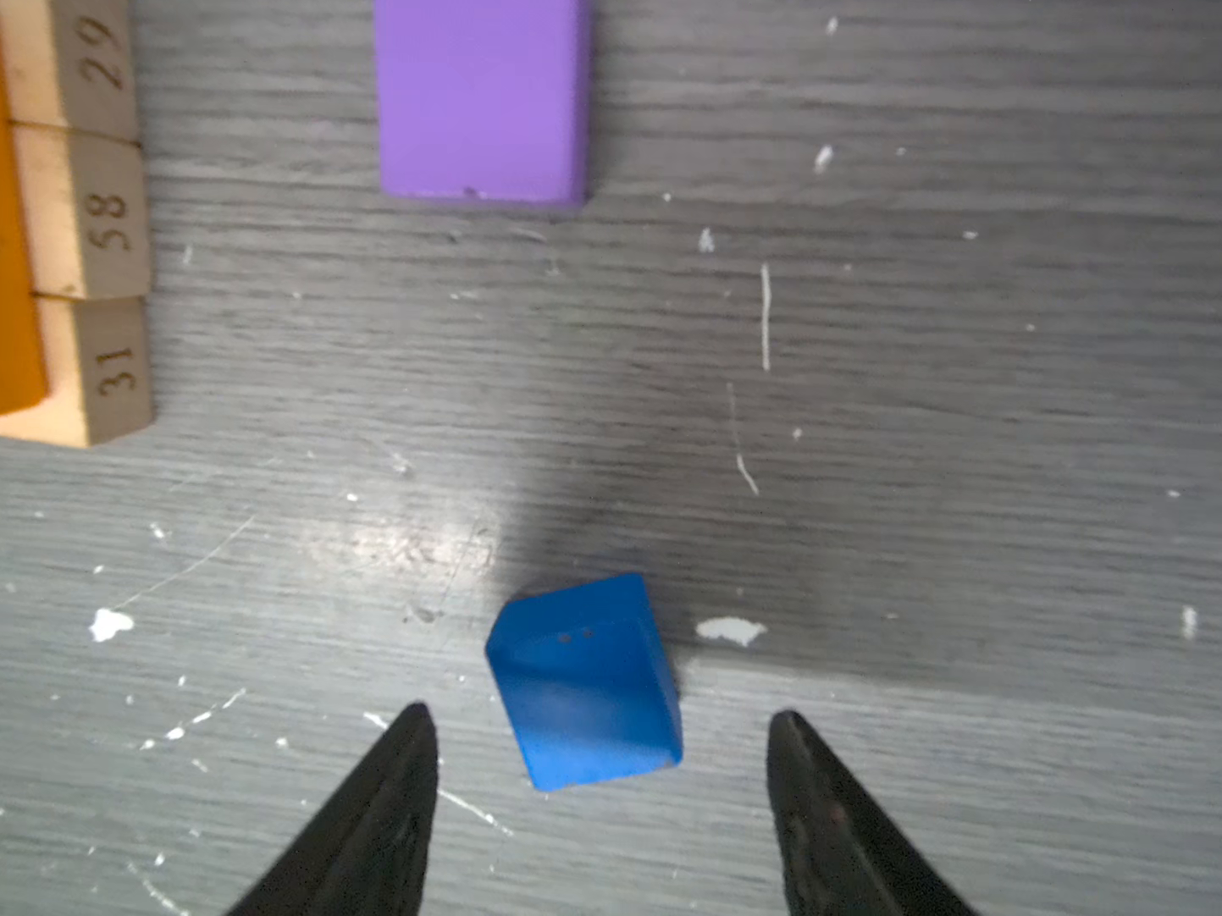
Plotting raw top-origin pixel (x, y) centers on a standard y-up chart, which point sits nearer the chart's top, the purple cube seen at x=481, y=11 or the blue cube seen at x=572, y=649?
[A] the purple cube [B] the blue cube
B
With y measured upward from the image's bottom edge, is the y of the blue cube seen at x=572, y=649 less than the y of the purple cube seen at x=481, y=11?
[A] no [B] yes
B
